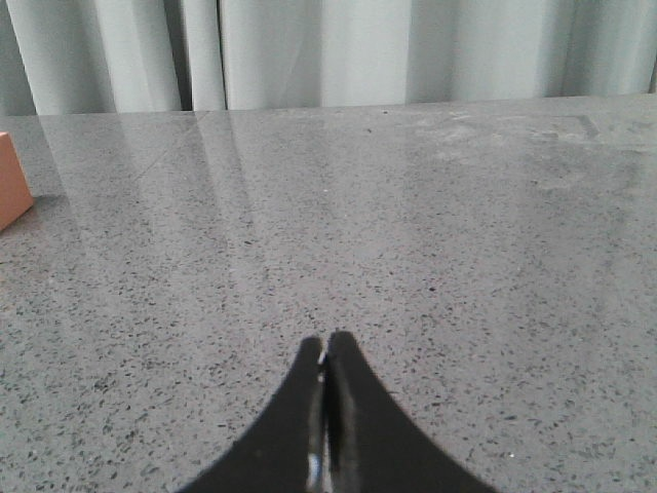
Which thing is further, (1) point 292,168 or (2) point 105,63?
(2) point 105,63

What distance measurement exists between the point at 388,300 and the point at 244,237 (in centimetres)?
11.9

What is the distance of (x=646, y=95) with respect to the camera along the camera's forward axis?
2.036 feet

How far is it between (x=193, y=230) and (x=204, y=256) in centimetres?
4.1

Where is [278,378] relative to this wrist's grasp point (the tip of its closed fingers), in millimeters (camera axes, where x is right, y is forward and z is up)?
(-23, 107, -32)

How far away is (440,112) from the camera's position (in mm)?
597

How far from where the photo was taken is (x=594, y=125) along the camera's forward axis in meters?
0.52

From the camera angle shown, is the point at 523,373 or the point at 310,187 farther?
the point at 310,187

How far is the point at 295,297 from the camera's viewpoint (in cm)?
27.8

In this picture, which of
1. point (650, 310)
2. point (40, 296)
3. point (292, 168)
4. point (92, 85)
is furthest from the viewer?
point (92, 85)

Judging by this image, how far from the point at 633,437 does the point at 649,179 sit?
0.27 meters

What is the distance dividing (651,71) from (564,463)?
0.61m

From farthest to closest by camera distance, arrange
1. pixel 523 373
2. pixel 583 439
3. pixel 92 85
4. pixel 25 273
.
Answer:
pixel 92 85 → pixel 25 273 → pixel 523 373 → pixel 583 439

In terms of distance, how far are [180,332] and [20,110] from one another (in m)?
0.60

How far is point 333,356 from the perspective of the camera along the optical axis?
100 mm

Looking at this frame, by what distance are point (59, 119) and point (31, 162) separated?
17.2cm

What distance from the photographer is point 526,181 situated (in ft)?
1.33

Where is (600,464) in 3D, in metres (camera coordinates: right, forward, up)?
(0.096, 0.178, -0.081)

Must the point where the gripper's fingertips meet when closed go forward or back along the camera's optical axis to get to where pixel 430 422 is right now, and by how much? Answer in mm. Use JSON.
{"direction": "forward", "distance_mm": 82}

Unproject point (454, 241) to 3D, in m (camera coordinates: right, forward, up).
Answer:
(0.083, 0.323, -0.005)

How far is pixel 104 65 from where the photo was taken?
66.5cm

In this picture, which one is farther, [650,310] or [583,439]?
[650,310]

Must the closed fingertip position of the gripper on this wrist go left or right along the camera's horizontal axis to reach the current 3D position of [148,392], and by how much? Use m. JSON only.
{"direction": "left", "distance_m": 0.080}

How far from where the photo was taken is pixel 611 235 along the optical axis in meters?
0.32

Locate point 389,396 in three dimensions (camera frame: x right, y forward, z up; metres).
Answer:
(0.011, 0.086, -0.027)

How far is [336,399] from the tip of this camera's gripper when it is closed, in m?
0.03

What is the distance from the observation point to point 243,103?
654 millimetres
